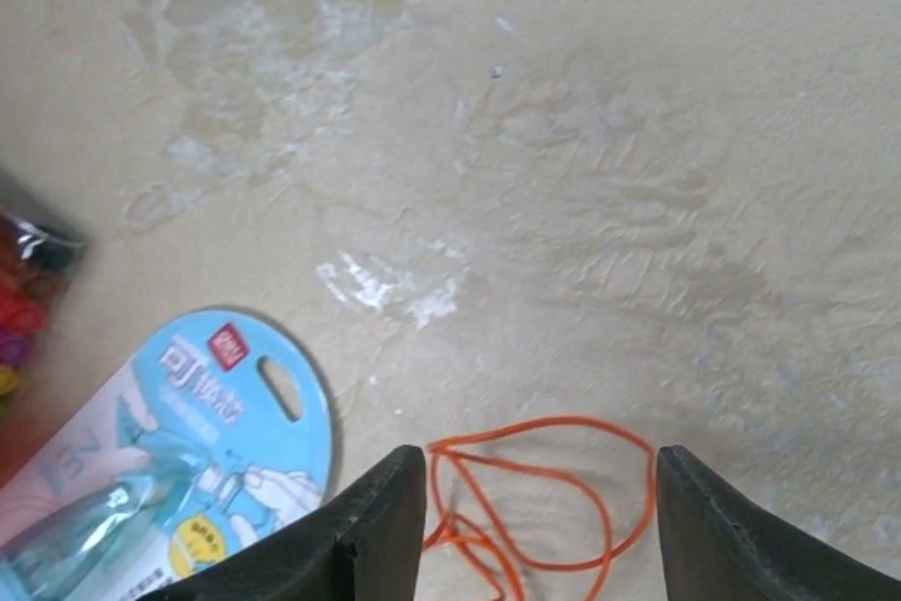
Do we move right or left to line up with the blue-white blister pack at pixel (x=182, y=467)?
left
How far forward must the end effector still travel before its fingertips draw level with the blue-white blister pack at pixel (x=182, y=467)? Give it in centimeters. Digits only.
4.6
